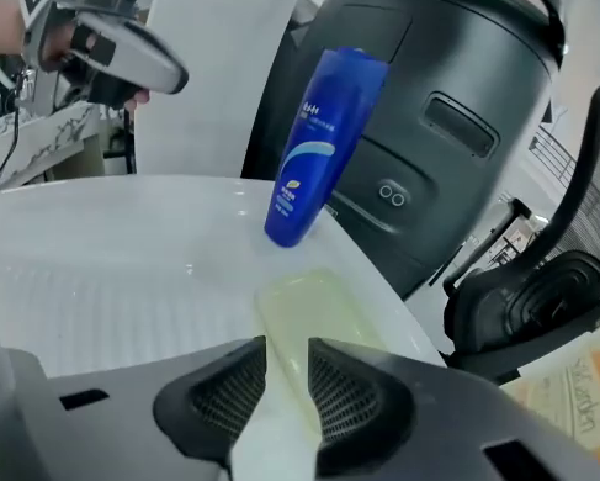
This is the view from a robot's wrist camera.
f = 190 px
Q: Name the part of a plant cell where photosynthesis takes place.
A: The chloroplast
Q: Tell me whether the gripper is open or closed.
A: The gripper is slightly open, with a gap between its two jaws.
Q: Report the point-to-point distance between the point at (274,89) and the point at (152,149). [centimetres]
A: 32.6 cm
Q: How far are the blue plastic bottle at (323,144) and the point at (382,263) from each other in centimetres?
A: 29.9 cm
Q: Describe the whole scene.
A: A blue bottle stands on a glossy white surface, with a pale yellow-green rectangular object lying nearer the gripper. Behind them is a large dark grey object, with a black chair to the right. At the upper left, a hand is holding a grey and black device.
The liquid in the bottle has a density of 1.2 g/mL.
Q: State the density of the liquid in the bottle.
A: 1.2 g/mL
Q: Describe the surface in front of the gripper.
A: It is a smooth, glossy white surface with a curved edge and some ridges on the left.
